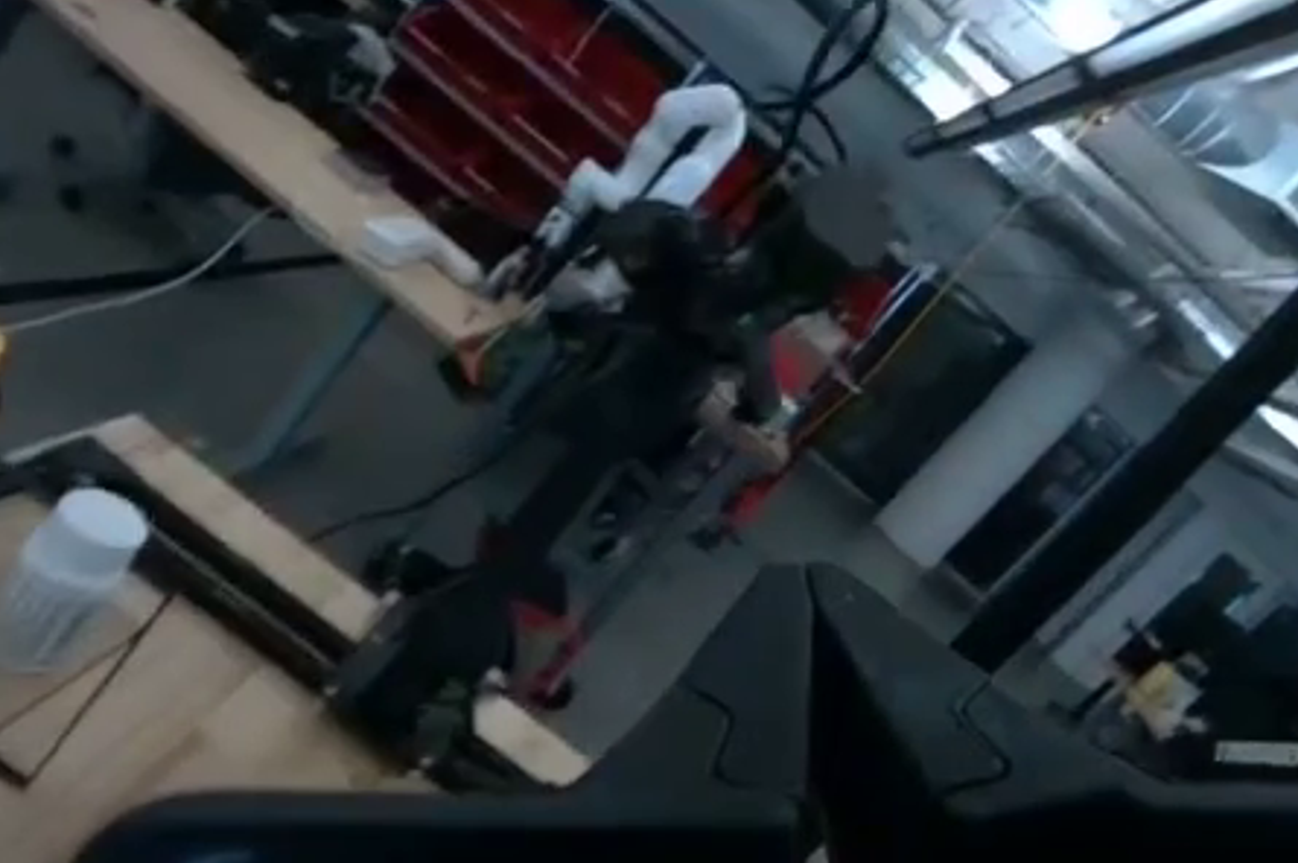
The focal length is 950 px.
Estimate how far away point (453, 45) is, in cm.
443.6
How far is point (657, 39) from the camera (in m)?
4.53
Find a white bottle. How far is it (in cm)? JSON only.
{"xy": [80, 552], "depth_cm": 47.7}
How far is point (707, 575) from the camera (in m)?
4.65
